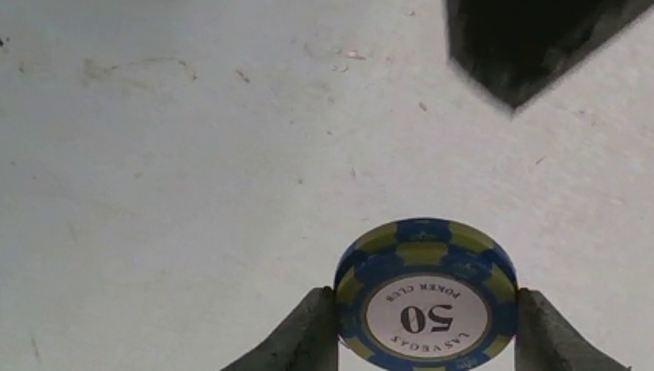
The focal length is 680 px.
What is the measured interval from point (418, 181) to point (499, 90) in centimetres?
15.6

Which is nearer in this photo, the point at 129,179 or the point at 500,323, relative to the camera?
the point at 500,323

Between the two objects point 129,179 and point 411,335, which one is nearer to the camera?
point 411,335

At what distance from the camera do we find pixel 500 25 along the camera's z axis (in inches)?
3.39

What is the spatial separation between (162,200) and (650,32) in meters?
0.185

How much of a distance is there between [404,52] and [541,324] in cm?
13.9

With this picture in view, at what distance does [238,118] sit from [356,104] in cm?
4.2

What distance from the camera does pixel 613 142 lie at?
9.12 inches

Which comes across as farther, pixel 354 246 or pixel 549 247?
pixel 549 247

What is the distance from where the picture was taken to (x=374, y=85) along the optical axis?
0.778 ft

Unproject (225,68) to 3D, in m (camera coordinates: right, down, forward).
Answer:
(-0.033, -0.040, 0.243)

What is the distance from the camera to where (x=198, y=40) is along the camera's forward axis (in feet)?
0.789

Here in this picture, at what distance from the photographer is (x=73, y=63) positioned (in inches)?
9.85

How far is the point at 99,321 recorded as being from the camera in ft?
0.949

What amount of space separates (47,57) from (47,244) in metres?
0.073

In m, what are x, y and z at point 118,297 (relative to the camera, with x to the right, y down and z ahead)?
(-0.082, 0.045, 0.284)

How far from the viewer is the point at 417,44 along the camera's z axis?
23.0cm

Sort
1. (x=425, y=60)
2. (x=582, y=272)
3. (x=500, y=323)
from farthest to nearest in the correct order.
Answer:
(x=582, y=272)
(x=425, y=60)
(x=500, y=323)

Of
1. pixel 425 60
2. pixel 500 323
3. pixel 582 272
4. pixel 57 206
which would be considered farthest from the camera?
pixel 57 206

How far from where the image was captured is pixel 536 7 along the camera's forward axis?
0.270 ft

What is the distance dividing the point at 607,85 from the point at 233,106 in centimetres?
13.1

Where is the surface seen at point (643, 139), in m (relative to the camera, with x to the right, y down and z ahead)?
(0.114, -0.017, 0.230)

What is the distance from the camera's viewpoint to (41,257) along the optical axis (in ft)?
0.924
